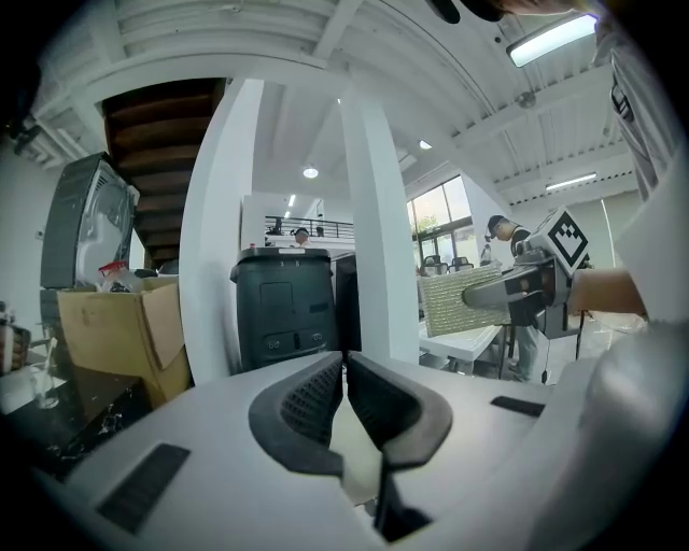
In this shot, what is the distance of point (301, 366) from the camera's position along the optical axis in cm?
8.1

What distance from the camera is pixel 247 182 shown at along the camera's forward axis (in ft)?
7.25

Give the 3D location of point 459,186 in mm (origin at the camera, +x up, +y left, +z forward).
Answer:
(3056, -4030, 4703)

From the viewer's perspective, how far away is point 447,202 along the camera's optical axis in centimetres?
519.3

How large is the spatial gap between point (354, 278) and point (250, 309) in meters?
0.73

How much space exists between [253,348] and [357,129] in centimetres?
141.6

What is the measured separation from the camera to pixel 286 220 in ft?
19.23

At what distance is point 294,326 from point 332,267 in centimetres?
69.5

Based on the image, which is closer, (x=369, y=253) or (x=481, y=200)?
(x=369, y=253)

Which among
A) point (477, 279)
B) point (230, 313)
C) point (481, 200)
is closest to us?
point (477, 279)

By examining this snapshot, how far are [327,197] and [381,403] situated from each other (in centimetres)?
604.6

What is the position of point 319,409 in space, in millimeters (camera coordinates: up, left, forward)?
(-79, 15, 77)

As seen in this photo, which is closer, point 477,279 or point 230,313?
point 477,279

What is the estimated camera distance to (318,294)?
3.002 feet

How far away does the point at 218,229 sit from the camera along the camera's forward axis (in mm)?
844

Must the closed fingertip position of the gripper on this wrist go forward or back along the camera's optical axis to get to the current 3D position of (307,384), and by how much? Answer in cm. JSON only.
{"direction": "back", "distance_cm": 4.2}

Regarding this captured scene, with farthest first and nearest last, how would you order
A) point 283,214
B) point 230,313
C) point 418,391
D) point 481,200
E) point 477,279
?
point 283,214 → point 481,200 → point 230,313 → point 477,279 → point 418,391

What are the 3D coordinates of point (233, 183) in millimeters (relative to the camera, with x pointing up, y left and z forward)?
(786, 989, 1161)

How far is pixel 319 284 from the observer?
925 millimetres

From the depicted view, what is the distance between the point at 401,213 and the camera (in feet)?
2.67

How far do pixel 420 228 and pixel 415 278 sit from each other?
6.08 meters

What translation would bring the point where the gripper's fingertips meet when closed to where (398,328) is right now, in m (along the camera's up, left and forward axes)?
(-0.217, -0.248, 0.627)

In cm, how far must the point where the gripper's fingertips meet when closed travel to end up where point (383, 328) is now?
69.1

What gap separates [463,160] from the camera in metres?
1.89

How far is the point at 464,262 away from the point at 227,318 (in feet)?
13.02

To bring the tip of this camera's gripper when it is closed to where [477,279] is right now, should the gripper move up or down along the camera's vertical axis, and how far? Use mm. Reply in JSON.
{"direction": "up", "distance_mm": 44}

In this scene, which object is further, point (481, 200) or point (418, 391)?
point (481, 200)
